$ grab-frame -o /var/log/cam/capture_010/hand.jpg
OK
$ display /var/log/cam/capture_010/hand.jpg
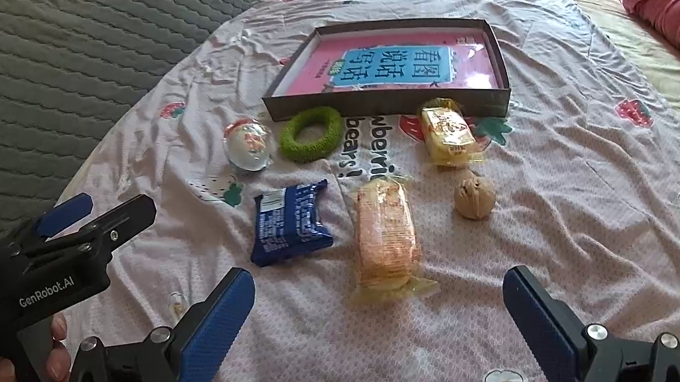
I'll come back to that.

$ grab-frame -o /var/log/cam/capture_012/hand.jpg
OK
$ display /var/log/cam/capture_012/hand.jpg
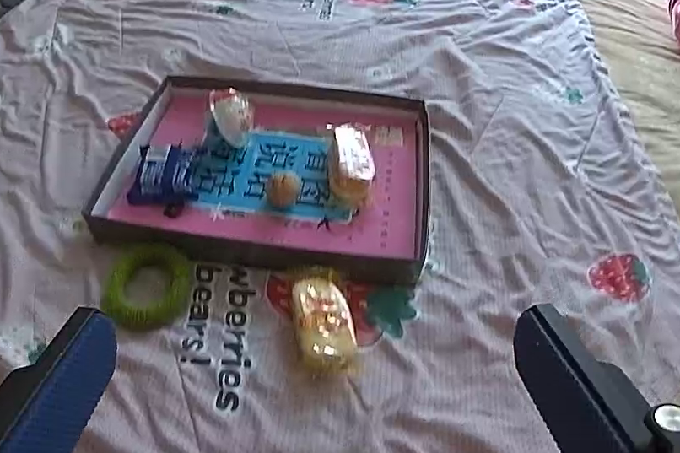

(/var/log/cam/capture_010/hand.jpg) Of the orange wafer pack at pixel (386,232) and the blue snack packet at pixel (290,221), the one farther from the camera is the blue snack packet.
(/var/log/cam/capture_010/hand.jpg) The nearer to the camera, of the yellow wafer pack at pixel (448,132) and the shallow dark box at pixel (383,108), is the yellow wafer pack.
